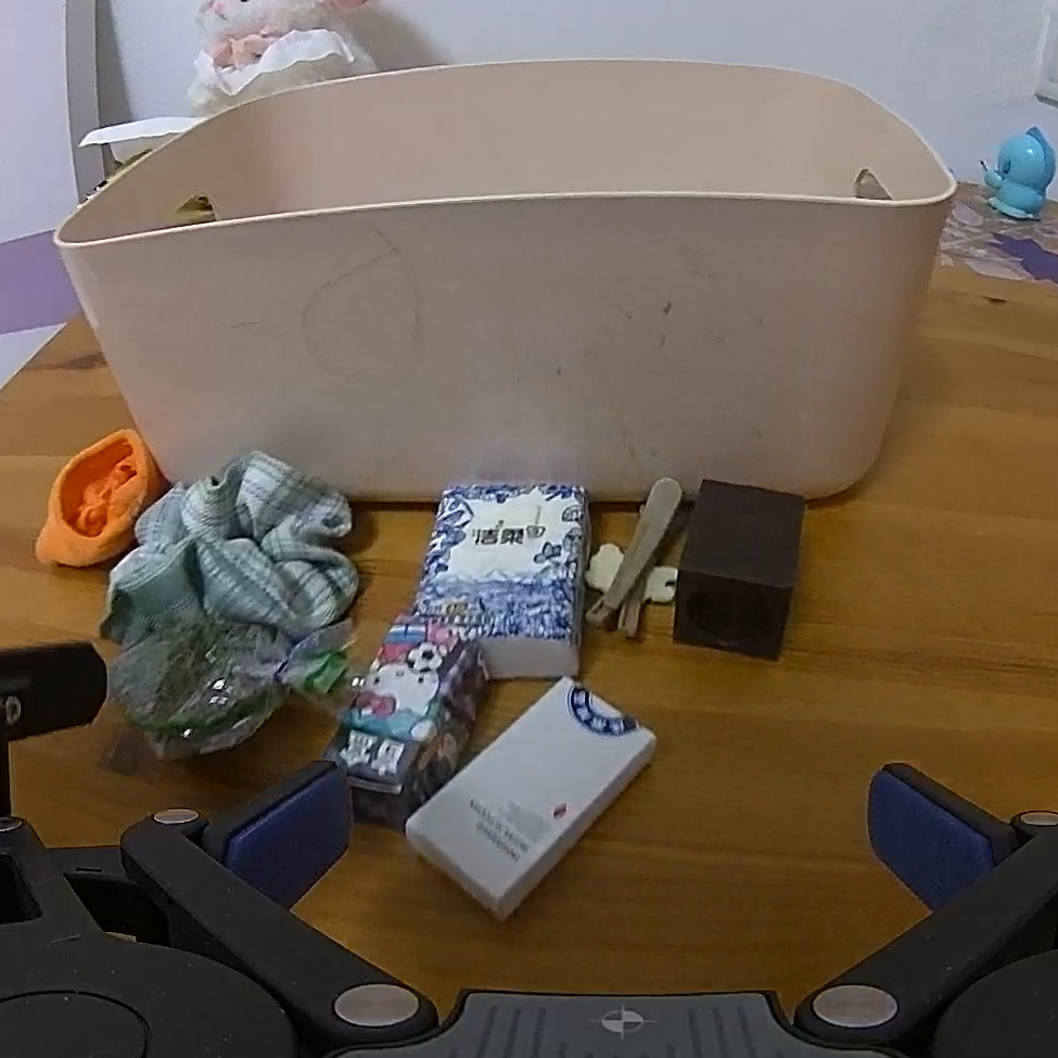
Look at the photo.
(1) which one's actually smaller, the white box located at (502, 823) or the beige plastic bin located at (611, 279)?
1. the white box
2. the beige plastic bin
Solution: 1
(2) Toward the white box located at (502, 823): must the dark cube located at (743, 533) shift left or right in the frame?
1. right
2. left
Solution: 2
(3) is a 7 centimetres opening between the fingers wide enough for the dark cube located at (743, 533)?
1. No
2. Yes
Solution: 2
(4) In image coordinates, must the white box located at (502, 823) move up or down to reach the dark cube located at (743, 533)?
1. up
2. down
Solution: 1
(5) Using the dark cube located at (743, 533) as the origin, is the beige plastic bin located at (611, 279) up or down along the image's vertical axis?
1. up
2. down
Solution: 1
